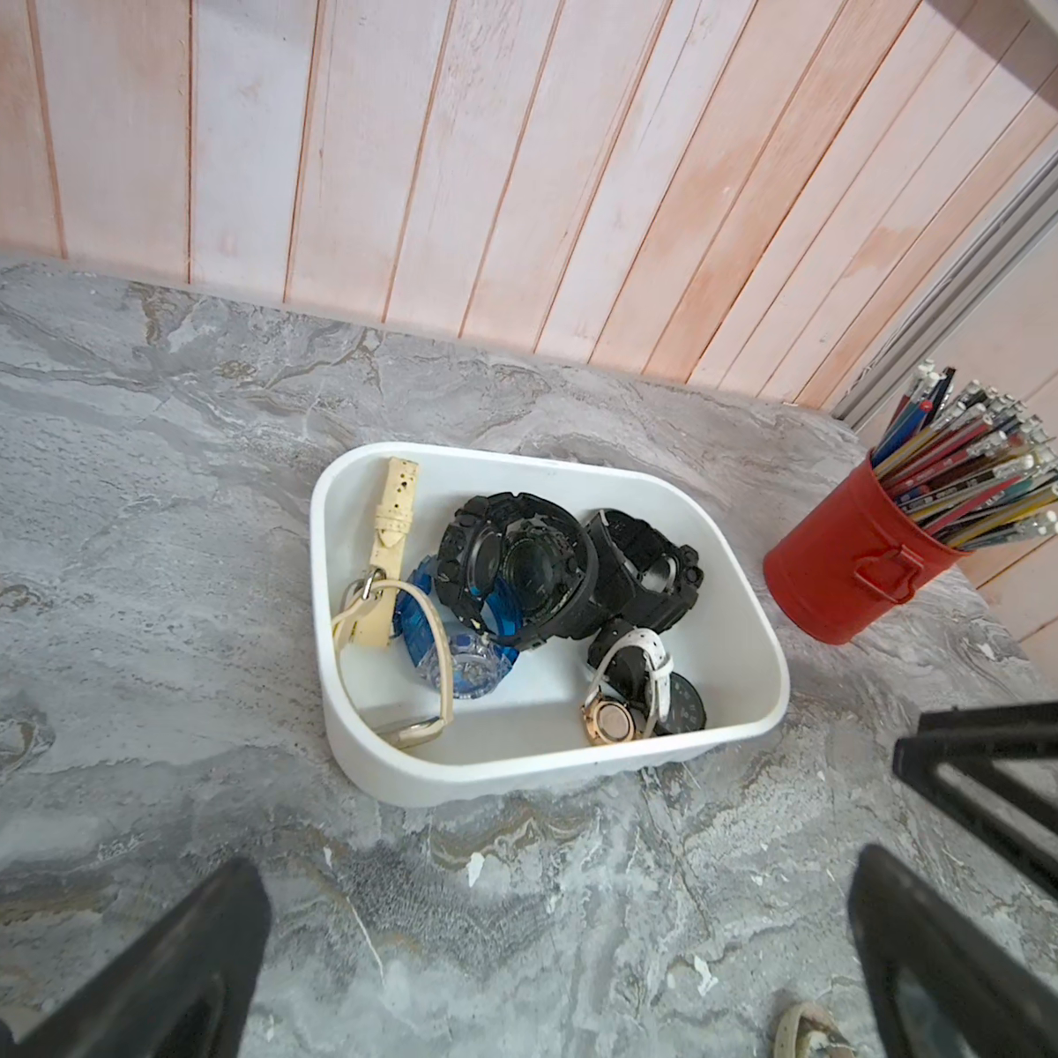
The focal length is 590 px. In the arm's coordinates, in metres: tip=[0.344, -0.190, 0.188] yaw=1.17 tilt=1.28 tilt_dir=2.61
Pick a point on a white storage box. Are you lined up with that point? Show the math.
White storage box: at (716, 644)
Going straight down, the gripper lands at: (360, 1035)
Gap right in the image: about 0.163 m
Gap up in the image: about 0.177 m
Image right, in the arm's axes = (cos(yaw), sin(yaw)) = (cos(1.17), sin(1.17)) = (0.390, 0.921)
Image up, in the arm's axes = (-sin(yaw), cos(yaw)) = (-0.921, 0.390)
Move = gap right * image right + gap up * image up = 0.163 * (0.390, 0.921) + 0.177 * (-0.921, 0.390) = (-0.099, 0.219) m
New position = tip + move = (0.344, -0.190) + (-0.099, 0.219) = (0.245, 0.029) m
Length of the move = sqrt((-0.099)^2 + 0.219^2) = 0.240 m
Lined up (within 0.02 m)? 0.240 >= 0.02, so no
